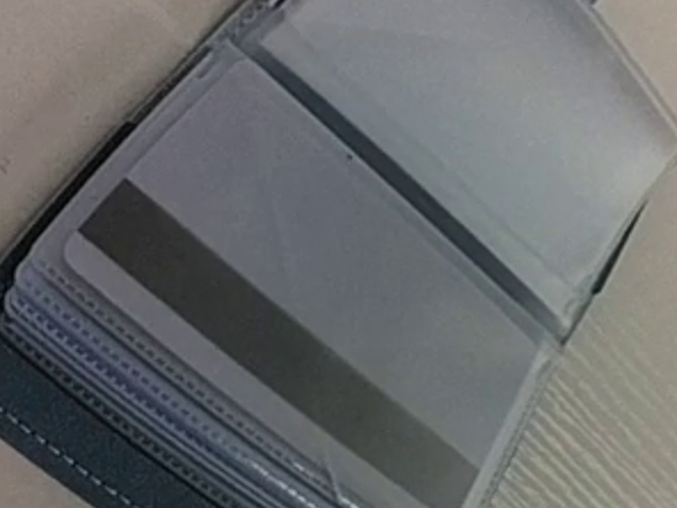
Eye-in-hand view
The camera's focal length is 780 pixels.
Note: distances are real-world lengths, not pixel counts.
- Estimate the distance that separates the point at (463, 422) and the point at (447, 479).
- I get 1.2cm.
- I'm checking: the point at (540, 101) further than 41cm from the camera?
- No.
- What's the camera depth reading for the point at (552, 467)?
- It's 17.0cm away.
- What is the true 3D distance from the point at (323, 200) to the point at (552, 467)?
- About 8.1cm apart.
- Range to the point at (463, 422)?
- It's roughly 14.7cm from the lens.
